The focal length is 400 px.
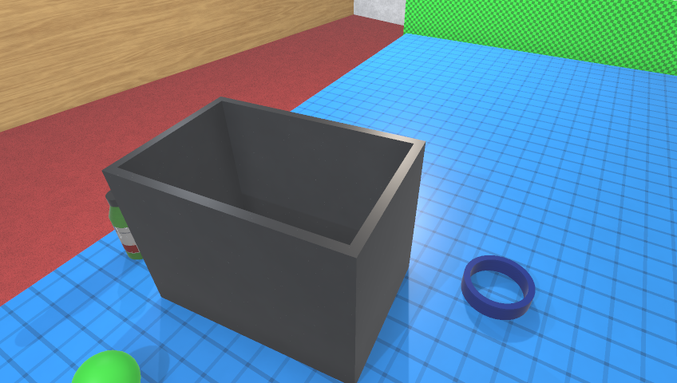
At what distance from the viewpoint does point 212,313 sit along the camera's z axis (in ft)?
1.714

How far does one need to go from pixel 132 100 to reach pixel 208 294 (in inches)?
98.45

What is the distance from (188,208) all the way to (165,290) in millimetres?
210

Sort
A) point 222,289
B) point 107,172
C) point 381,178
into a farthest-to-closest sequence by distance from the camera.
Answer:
point 381,178 → point 222,289 → point 107,172

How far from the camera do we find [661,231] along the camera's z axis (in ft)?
2.140

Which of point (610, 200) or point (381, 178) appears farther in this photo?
point (610, 200)

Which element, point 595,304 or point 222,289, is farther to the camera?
point 595,304

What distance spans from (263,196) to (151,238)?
0.665ft

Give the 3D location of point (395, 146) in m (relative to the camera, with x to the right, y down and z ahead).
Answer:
(0.068, -0.054, 0.477)

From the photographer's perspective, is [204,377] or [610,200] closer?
[204,377]

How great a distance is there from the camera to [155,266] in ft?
1.692

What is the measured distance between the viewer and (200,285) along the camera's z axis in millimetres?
488

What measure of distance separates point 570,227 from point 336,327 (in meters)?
0.471

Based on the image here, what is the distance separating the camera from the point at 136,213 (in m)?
0.455

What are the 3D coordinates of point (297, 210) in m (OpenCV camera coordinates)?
(-0.064, 0.029, 0.625)

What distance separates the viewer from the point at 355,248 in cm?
33.5

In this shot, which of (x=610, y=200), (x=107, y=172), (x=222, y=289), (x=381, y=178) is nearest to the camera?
(x=107, y=172)

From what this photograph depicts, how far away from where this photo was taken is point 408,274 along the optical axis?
23.31 inches

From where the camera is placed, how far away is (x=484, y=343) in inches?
19.84

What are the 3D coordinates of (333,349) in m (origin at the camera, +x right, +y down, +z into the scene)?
(-0.006, 0.170, 0.433)

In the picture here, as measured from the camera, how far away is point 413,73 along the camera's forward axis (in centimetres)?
118.7

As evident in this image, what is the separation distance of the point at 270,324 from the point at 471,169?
517mm

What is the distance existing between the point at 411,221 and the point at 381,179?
0.068m
